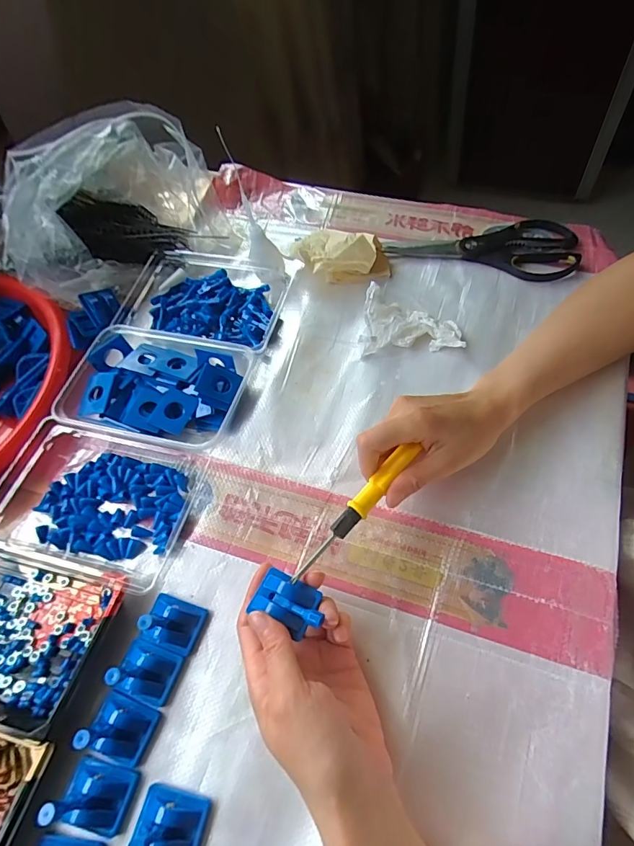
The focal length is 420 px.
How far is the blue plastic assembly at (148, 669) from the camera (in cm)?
29.7
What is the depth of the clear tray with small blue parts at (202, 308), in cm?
46.4
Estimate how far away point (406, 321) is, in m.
0.404
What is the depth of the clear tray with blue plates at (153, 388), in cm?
40.8
